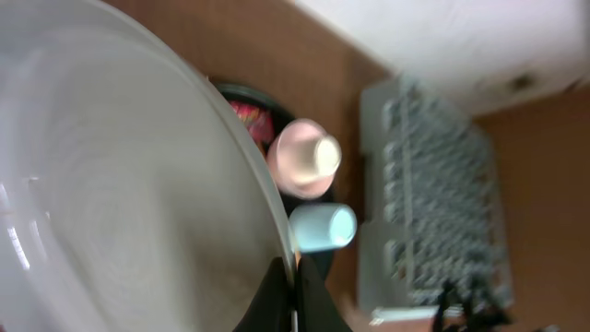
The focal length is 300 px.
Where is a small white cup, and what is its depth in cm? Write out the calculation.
Position in the image: (323, 222)
Opposite edges: (320, 204), (326, 249)
Span in pixels = sqrt((326 - 320)^2 + (249 - 204)^2) = 45 px
Physical span ≈ 6.6 cm
Depth = focal length * physical span / span in pixels = 300 * 6.6 / 45 = 44.0 cm
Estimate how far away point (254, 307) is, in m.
0.063
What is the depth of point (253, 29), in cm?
51.6
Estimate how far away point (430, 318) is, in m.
0.684
